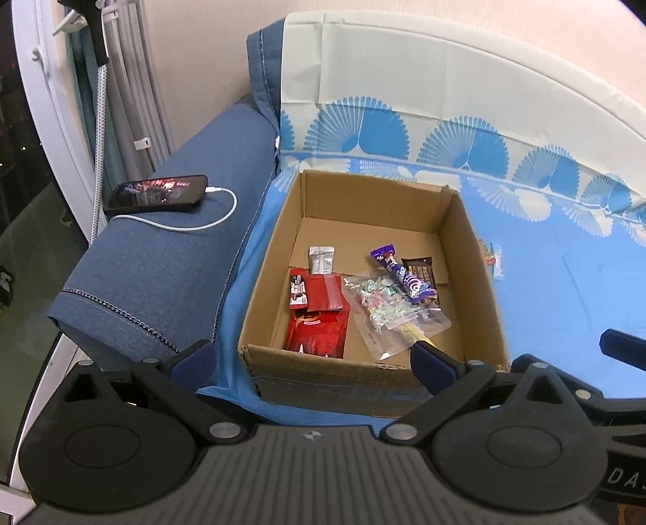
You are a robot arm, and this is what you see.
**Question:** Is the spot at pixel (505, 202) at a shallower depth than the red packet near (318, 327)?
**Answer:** no

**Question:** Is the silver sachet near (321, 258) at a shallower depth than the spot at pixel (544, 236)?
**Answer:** yes

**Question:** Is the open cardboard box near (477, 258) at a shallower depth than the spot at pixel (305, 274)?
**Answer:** yes

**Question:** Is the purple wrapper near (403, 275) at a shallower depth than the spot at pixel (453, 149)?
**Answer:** yes

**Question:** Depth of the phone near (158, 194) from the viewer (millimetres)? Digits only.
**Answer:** 387

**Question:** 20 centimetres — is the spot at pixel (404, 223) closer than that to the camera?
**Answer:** no

